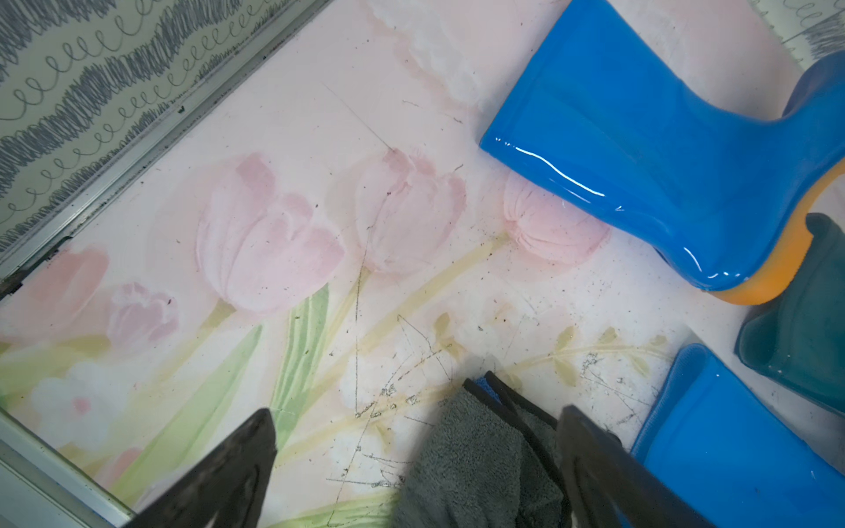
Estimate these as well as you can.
Need to align with the grey cloth at (485, 477): what's my horizontal and vertical correction? Give it in metres. Right 0.051m, down 0.147m
How much distance separates the camera from the grey cloth at (485, 477)? Give it in metres. 0.218m
Relative to my fingertips, how far to the side is the orange sole at (767, 290)? Give it in metres. Right 0.287m
Range to the orange sole at (767, 290)? Give it in metres. 0.242m
